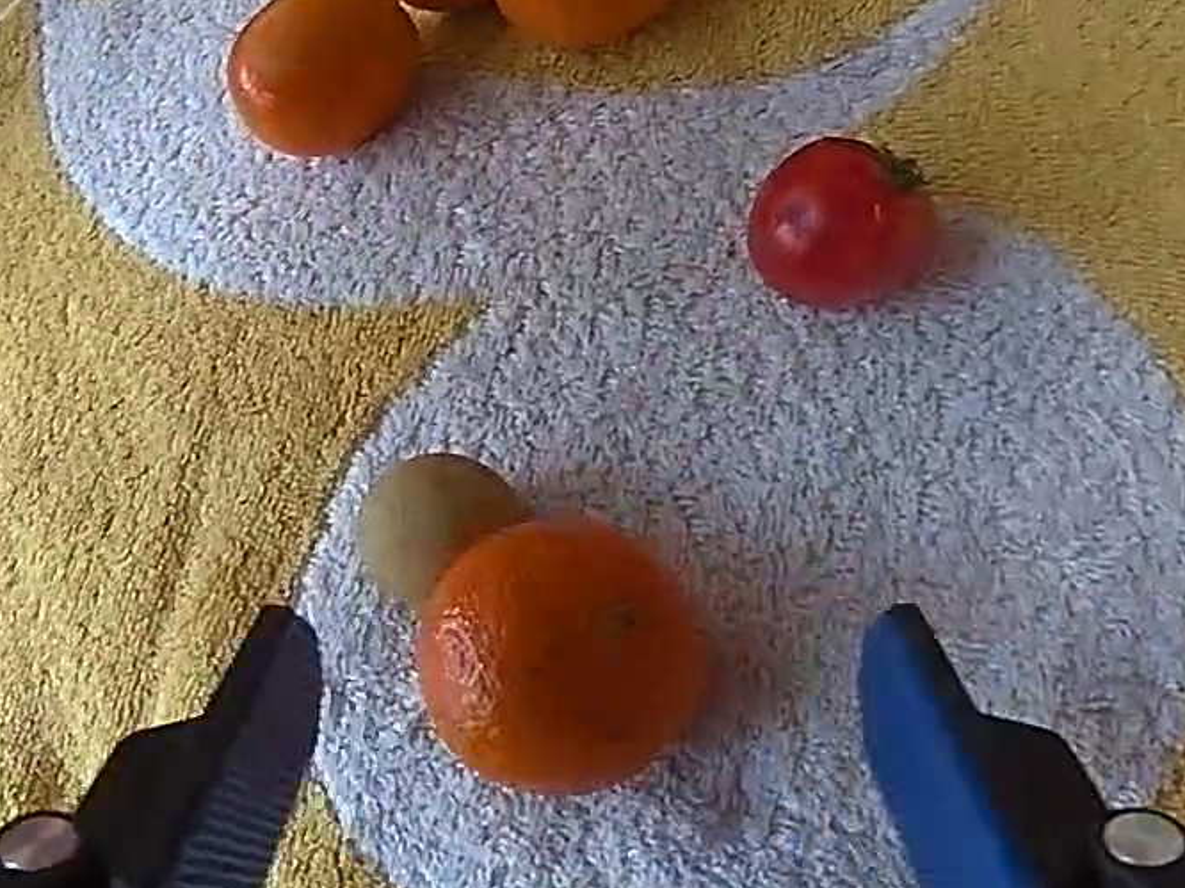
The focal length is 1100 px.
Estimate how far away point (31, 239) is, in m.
0.269
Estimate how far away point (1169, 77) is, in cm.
17.7
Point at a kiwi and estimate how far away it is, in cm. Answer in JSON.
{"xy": [429, 508], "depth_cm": 17.0}
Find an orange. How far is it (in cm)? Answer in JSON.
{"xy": [557, 645], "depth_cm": 13.9}
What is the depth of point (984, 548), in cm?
15.6
